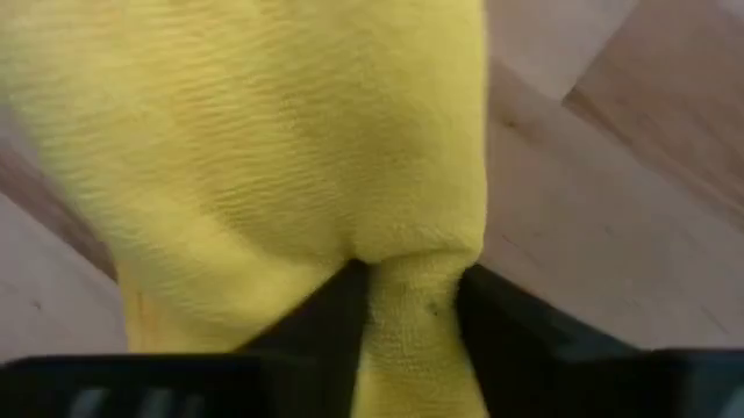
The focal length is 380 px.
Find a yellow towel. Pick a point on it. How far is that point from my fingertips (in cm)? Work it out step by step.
Where the fingertips would meet: at (415, 275), depth ≈ 10.9 cm
Yellow towel: at (292, 152), depth ≈ 9.6 cm
Forward = object depth - fingertip depth = 9.6 - 10.9 = -1.3 cm
Right of the fingertips ≈ -3.3 cm
Down from the fingertips ≈ -3.3 cm
Straight-line distance = sqrt(forward^2 + right^2 + down^2) = sqrt((-1.3)^2 + (-3.3)^2 + (-3.3)^2) = 4.8 cm
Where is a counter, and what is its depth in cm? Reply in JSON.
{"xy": [605, 197], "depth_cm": 9.4}
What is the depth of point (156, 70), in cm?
9.0
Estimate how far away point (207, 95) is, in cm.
9.2
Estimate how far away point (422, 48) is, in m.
0.086
